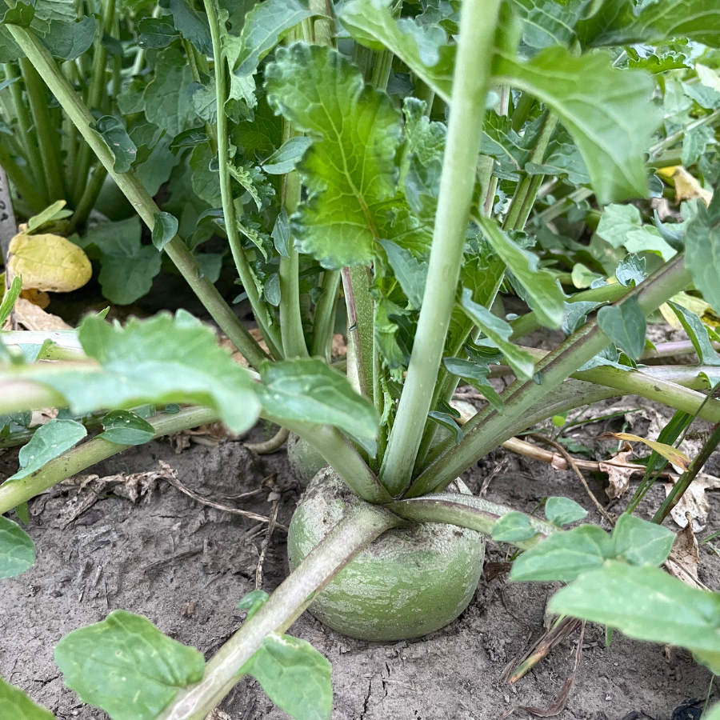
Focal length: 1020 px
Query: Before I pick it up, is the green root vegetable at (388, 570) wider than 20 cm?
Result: nope
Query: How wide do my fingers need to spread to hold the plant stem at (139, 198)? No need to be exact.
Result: The plant stem at (139, 198): about 1 cm.
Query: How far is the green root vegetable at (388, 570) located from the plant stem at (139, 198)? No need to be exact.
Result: Around 26 cm.
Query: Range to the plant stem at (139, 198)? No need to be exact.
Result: It's about 60 cm away.
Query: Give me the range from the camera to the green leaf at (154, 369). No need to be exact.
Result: The camera is 36 cm from the green leaf at (154, 369).
